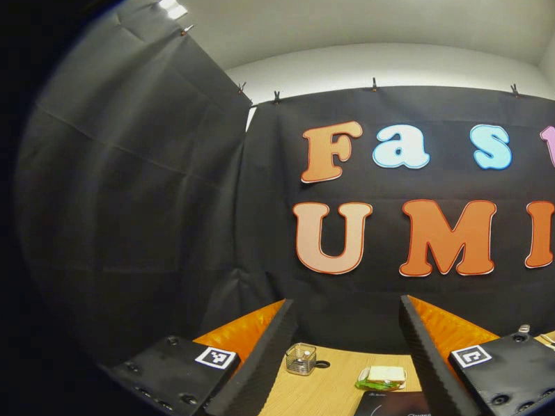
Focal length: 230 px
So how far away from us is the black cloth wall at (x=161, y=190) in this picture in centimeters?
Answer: 65 centimetres
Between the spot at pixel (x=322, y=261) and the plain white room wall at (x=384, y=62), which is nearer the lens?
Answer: The spot at pixel (x=322, y=261)
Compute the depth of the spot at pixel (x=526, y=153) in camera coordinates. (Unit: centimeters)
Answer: 42 centimetres
